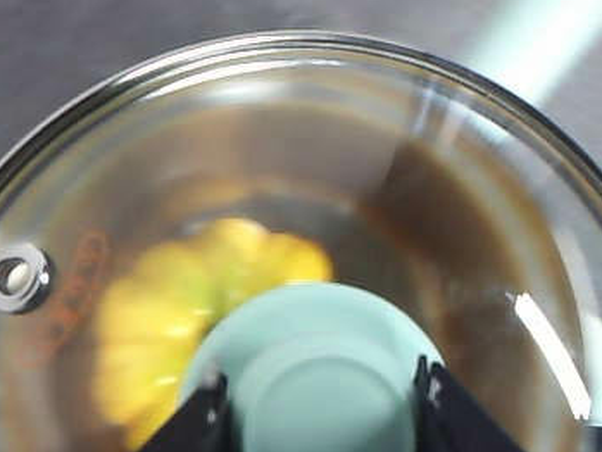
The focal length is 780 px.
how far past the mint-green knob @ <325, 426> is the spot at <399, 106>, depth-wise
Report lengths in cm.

6.9

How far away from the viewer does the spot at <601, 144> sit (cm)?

35.4

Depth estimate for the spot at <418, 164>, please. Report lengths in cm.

17.3

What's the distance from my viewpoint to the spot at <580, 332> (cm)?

17.0

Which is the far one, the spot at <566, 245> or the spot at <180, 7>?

spot at <180, 7>

